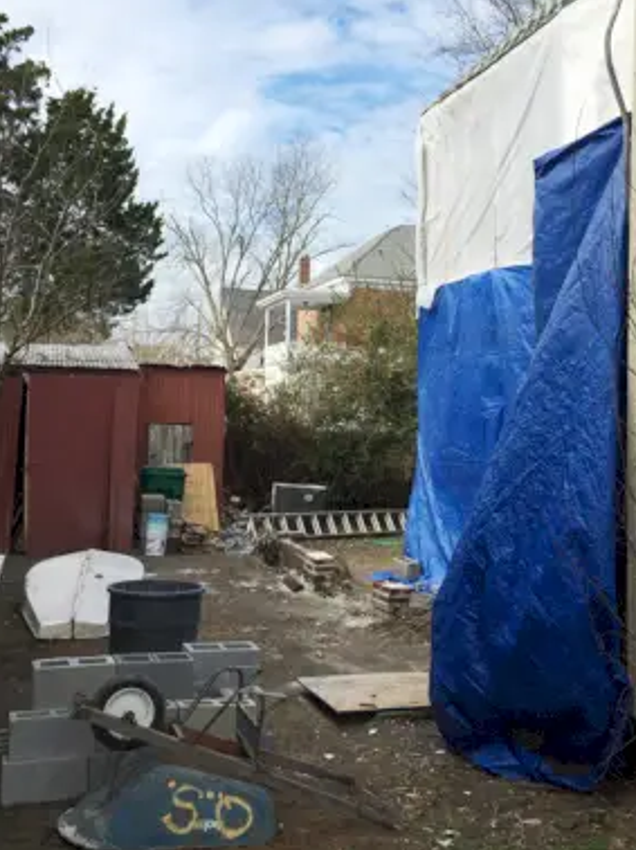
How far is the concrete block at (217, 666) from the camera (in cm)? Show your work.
Edge pixels: (184, 652), (261, 650)
True span ≈ 40.8 cm
Span in the image = √((261 − 184)² + (652 − 650)²) = 77 px
Focal length ≈ 1030 px
Distance = focal length × true span ÷ span in the image = 1030 × 40.8 ÷ 77 = 545.8 cm
